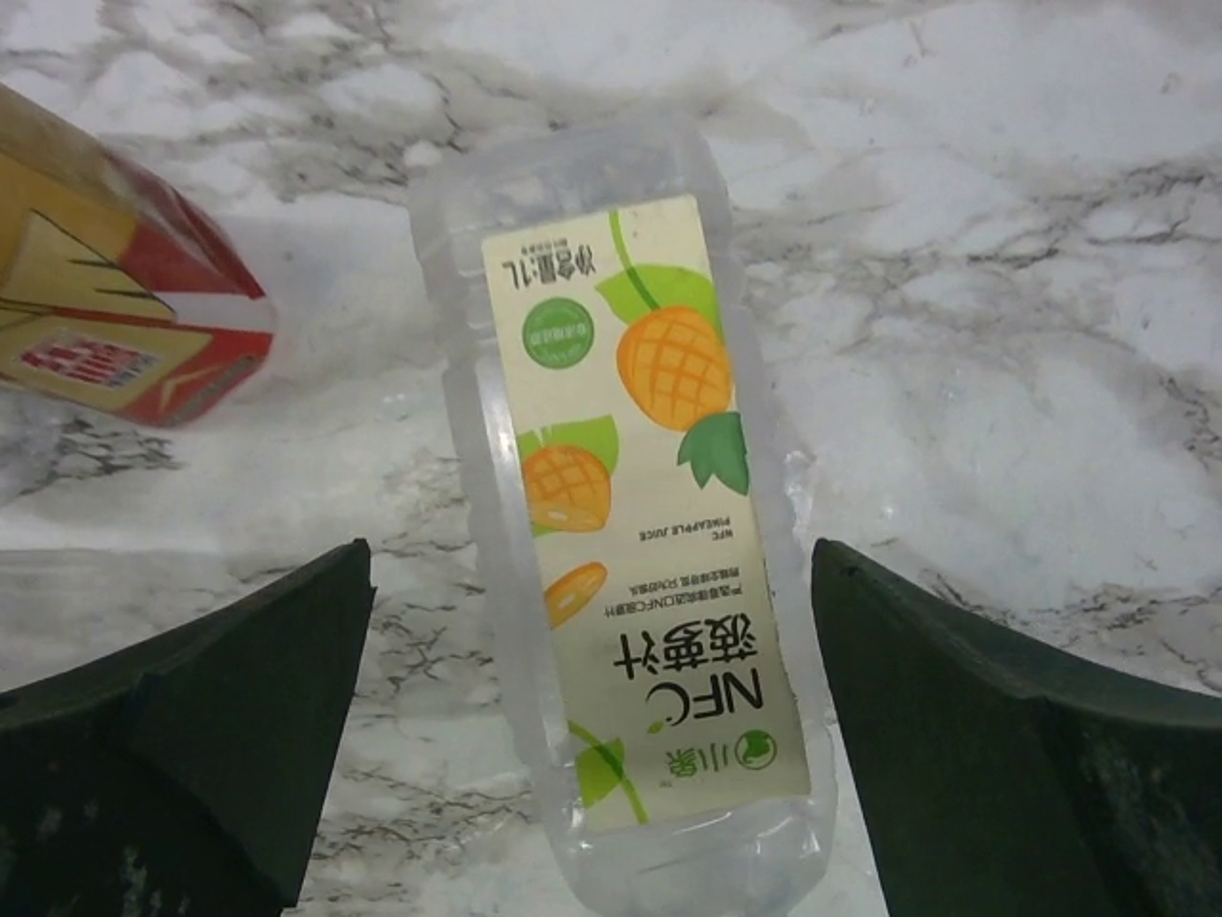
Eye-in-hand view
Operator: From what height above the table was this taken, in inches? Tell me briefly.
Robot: It's 9.9 inches up.
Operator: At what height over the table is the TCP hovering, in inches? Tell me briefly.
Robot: The drop is 4.0 inches.
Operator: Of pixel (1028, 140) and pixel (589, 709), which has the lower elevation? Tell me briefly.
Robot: Pixel (1028, 140) is lower.
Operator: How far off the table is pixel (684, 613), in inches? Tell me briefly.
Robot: Its height is 3.5 inches.
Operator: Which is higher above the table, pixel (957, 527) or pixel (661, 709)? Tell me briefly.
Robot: Pixel (661, 709) is higher.
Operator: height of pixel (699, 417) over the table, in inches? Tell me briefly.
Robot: Its height is 3.6 inches.
